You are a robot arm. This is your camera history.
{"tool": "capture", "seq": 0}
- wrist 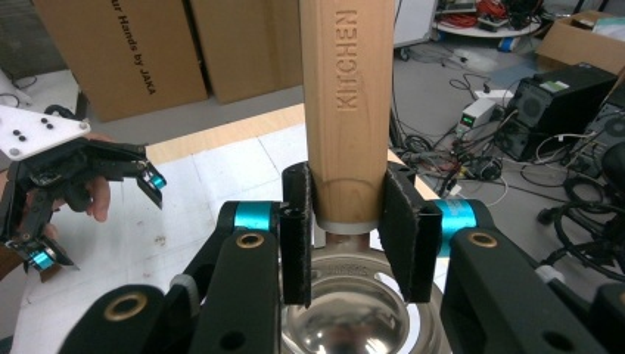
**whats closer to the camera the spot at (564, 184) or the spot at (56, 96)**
spot at (564, 184)

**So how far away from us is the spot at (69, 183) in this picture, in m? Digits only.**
0.3

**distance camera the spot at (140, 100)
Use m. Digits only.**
1.8

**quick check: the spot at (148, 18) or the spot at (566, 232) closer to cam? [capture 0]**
spot at (566, 232)

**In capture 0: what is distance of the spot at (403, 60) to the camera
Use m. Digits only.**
2.3

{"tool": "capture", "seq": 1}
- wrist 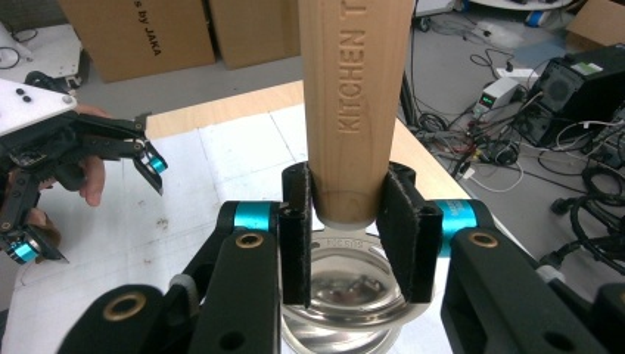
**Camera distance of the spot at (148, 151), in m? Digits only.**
0.3

